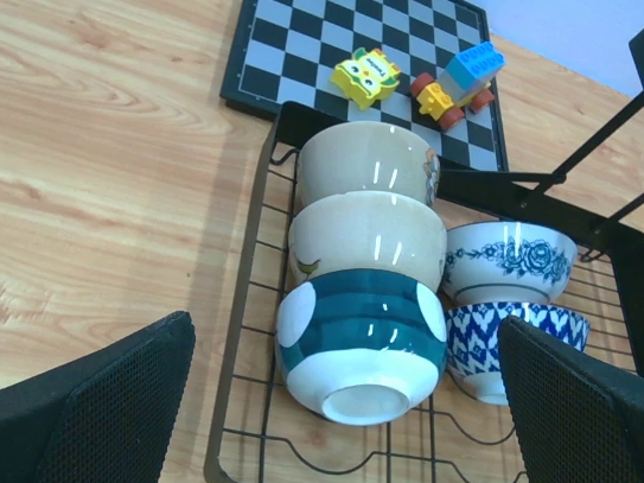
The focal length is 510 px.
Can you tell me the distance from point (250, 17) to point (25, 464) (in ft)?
1.714

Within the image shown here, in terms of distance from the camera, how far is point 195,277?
0.394 meters

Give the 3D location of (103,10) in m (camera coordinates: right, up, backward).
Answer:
(-0.202, 0.215, -0.491)

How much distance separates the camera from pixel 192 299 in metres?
0.385

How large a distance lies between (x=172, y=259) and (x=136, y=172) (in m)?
0.081

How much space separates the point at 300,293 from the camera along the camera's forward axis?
0.314 m

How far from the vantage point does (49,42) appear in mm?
451

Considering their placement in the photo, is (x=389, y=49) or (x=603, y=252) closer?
(x=603, y=252)

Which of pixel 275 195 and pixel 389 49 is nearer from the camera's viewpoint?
pixel 275 195

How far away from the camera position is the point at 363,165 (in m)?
0.363

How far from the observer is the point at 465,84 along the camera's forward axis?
51.9 centimetres

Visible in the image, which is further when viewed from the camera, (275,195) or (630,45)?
(275,195)

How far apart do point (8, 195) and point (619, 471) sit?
0.407m

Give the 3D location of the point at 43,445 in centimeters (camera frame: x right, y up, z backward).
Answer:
(-4.3, -3.1, -7.9)

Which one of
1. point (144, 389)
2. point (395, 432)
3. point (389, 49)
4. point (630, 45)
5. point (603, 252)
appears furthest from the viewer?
point (389, 49)

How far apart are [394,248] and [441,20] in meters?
0.451

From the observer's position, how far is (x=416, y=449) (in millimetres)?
379

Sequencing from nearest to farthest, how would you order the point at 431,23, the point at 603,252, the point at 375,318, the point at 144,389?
the point at 144,389 → the point at 375,318 → the point at 603,252 → the point at 431,23

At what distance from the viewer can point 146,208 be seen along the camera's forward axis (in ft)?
1.337

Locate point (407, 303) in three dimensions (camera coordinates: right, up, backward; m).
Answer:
(0.051, -0.037, -0.301)

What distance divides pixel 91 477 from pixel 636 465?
9.3 cm

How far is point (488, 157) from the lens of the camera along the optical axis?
1.841ft

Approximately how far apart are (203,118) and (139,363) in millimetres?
388
